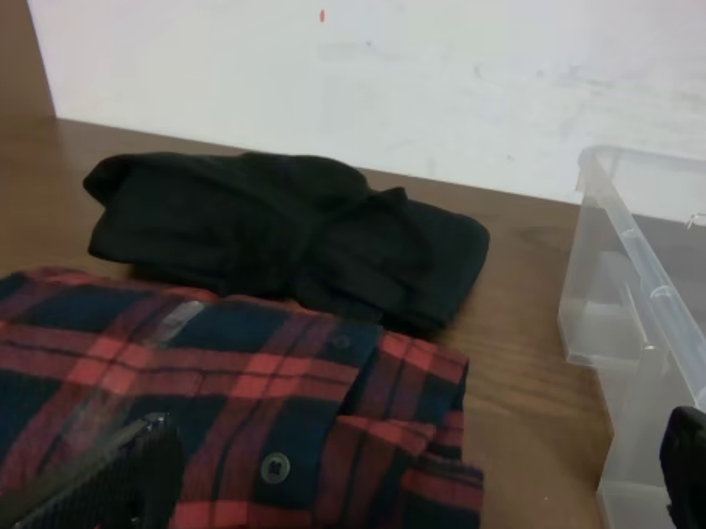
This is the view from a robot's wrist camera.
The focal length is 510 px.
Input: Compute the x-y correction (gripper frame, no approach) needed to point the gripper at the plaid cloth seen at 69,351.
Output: Left: 162 millimeters; down: 72 millimeters
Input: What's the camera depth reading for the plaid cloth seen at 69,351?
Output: 238 millimeters
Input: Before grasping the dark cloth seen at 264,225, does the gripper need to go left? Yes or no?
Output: Yes
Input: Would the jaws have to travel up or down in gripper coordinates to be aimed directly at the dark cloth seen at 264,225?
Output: Down
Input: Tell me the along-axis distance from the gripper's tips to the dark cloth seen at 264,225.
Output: 254 millimeters
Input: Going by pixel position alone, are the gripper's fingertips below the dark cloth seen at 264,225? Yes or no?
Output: Yes
